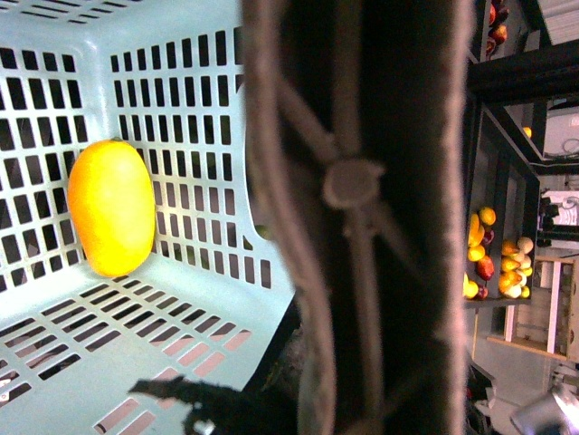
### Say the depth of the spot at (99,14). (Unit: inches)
9.9 in

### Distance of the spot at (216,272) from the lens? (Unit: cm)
31.3 cm

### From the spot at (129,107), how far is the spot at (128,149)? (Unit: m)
0.037 m

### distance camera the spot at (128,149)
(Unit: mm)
289 mm

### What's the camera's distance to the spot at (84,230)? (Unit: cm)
27.6 cm

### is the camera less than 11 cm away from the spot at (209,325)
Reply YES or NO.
NO

